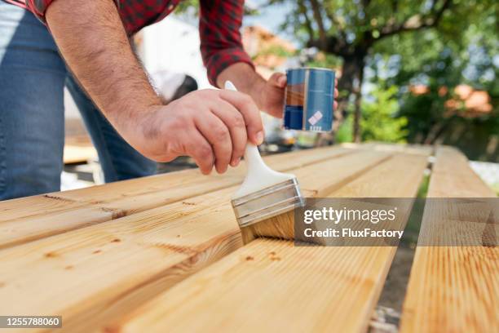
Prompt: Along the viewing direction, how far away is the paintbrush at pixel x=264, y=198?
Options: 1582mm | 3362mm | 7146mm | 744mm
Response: 744mm

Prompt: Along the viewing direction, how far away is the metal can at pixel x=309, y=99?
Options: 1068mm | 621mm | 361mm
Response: 1068mm

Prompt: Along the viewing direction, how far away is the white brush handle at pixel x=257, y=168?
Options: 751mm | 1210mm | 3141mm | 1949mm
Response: 751mm

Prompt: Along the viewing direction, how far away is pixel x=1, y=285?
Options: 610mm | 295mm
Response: 610mm

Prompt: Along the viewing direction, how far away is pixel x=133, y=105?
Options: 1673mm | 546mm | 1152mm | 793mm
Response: 793mm

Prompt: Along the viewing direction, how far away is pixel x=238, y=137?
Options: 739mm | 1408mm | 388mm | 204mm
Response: 739mm

